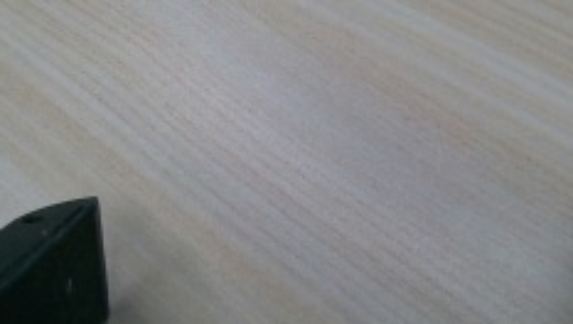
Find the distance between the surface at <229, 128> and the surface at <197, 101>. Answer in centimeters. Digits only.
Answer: 1.0
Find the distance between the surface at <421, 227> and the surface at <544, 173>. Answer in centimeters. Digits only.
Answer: 2.9
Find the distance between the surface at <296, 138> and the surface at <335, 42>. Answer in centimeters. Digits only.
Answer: 2.8
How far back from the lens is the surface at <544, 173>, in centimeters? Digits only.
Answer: 10.7
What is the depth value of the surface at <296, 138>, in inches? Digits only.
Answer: 4.5
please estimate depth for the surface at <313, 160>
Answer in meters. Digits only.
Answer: 0.111
